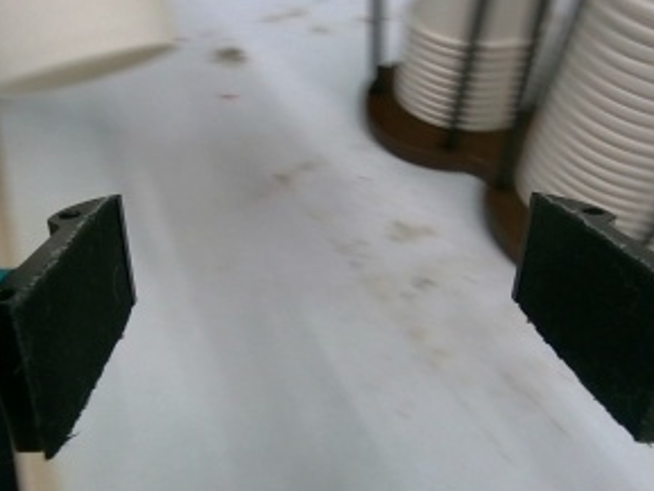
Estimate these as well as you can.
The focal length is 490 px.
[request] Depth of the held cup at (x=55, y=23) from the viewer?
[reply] 11.4 cm
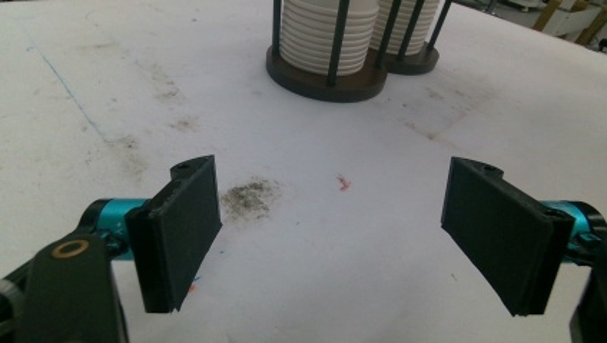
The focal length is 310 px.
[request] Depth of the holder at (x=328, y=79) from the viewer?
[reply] 23.8 cm
